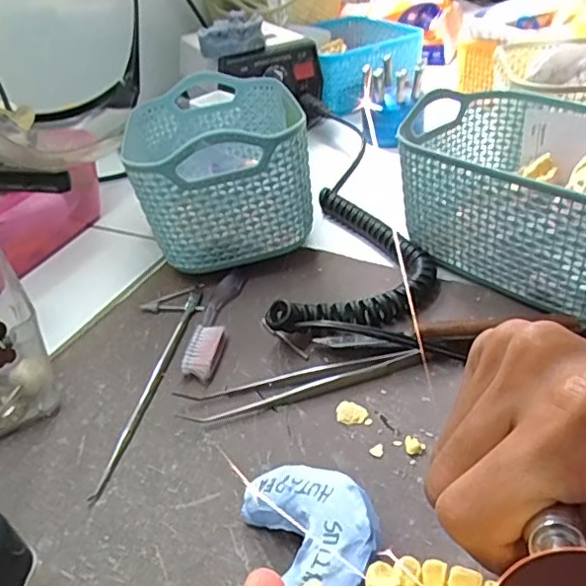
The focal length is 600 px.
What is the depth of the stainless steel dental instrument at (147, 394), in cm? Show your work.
Edge pixels: (203, 289), (87, 501)
Real span ≈ 13.5 cm
Apparent span = √((203 − 87)² + (501 − 289)²) = 242 px
Depth = focal length × real span / apparent span = 600 × 13.5 / 242 = 33.5 cm
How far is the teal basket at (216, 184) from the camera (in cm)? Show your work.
Edge pixels: (215, 72), (215, 271)
Real span ≈ 14.5 cm
Apparent span = 271 − 72 = 199 px
Depth = focal length × real span / apparent span = 600 × 14.5 / 199 = 43.7 cm
